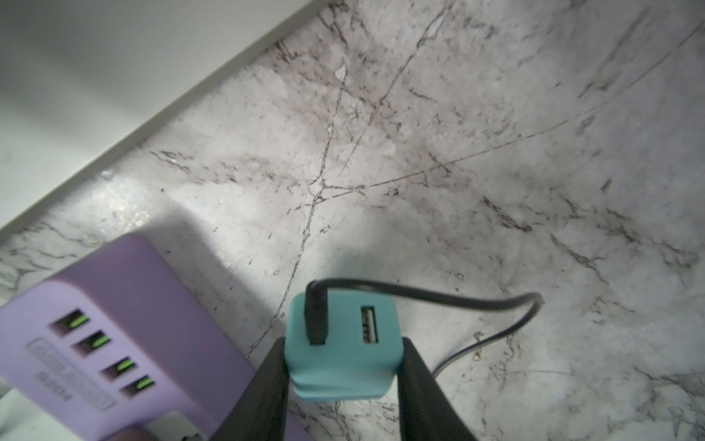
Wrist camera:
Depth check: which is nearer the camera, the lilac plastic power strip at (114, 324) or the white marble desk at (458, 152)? The lilac plastic power strip.
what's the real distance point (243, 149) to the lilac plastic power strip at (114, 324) 6.9 cm.
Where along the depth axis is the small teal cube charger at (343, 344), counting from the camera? 8.2 cm.
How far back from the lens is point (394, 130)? 10.0 cm.
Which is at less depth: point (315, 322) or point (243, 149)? Point (315, 322).
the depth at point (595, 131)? 10.5 cm.
